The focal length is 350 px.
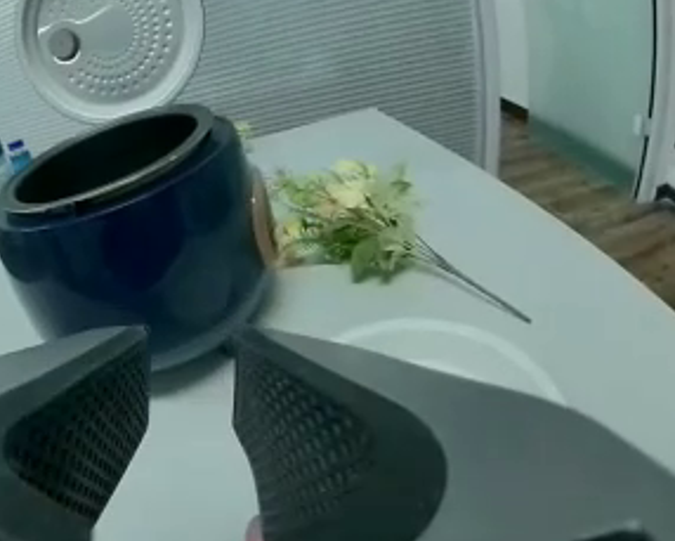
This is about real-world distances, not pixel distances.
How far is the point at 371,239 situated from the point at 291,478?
351 mm

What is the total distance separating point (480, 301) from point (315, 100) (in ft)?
3.043

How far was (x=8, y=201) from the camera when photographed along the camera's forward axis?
222 millimetres

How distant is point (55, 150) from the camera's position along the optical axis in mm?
319

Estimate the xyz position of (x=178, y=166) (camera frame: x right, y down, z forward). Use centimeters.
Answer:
(-11.7, -7.6, 24.4)

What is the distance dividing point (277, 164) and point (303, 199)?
0.304 metres

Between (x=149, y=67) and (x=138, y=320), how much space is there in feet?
1.085

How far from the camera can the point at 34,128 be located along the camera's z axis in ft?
3.051

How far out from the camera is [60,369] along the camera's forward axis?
0.070 metres

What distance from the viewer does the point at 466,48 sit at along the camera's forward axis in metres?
1.105

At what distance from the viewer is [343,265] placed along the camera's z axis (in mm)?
476

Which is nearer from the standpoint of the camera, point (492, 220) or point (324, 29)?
point (492, 220)

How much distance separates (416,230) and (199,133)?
33.3 centimetres

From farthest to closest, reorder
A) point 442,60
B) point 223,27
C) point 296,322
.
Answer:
point 442,60, point 223,27, point 296,322

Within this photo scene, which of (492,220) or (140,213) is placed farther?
(492,220)

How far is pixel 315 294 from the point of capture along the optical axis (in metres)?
0.443

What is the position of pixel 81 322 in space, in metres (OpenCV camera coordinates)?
(-0.198, 0.056, 0.248)

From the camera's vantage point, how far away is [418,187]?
595 millimetres

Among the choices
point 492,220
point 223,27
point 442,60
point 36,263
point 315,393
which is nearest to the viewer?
point 315,393

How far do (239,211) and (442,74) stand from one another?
1121mm

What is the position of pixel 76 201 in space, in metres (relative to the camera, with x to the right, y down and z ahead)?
(-0.179, -0.040, 0.203)

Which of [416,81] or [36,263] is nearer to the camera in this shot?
[36,263]

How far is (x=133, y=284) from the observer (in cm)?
24.6
